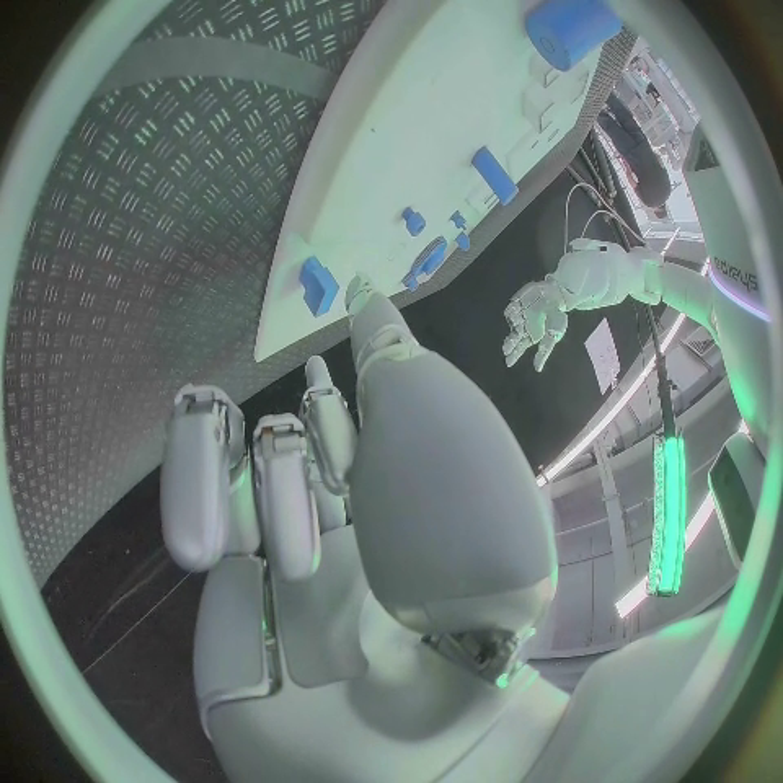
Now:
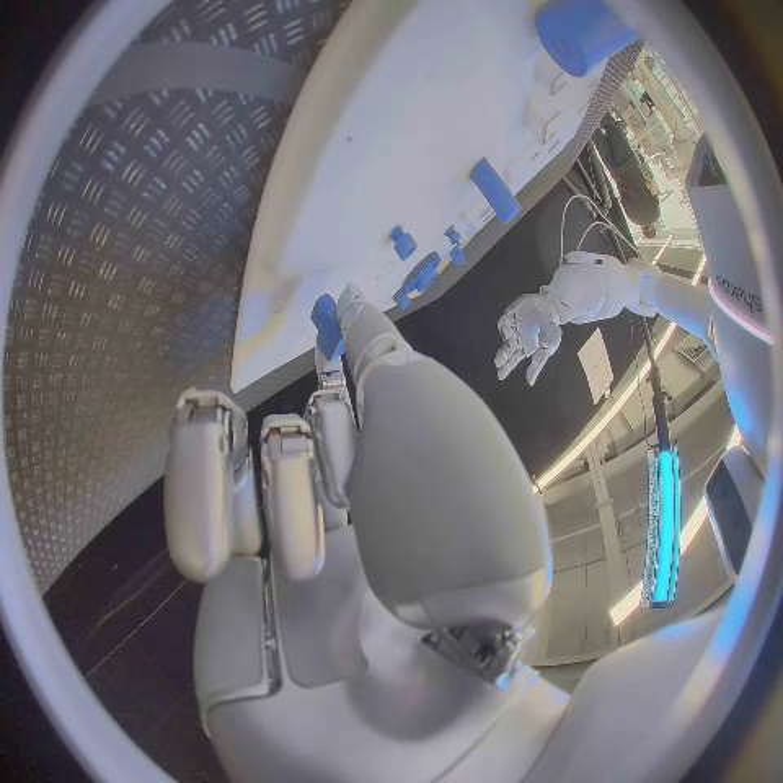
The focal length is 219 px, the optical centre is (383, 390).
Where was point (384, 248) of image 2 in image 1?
[396, 226]
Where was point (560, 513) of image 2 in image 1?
[567, 505]
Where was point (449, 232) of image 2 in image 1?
[455, 217]
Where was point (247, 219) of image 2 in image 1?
[284, 193]
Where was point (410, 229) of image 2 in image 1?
[419, 208]
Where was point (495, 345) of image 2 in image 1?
[502, 332]
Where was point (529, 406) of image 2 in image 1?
[537, 395]
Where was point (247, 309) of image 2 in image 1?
[277, 274]
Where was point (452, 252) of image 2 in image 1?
[458, 237]
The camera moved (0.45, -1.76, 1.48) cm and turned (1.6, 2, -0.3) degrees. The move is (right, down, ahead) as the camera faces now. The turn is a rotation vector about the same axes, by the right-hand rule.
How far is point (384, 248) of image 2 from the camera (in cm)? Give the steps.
Match in image 1: (396, 226)
Lens distortion: too large to triangulate
Depth ~ 13.2 cm
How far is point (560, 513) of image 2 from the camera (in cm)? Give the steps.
Match in image 1: (567, 505)
Lens distortion: too large to triangulate
Depth ~ 205.7 cm
